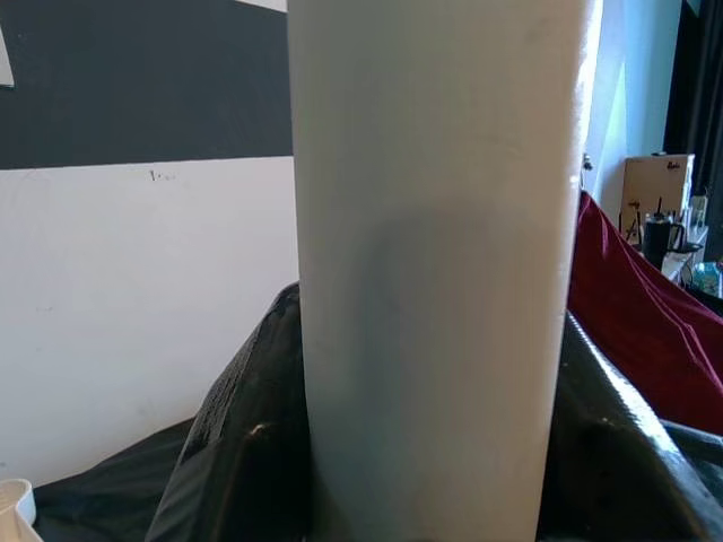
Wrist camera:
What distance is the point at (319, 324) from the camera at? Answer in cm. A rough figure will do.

6 cm.

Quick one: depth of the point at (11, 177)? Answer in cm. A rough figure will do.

52 cm.

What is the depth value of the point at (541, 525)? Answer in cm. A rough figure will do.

6 cm.

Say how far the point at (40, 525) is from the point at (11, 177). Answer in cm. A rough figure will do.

41 cm.

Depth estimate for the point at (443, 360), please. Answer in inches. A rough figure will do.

2 in.

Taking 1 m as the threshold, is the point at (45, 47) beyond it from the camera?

No.

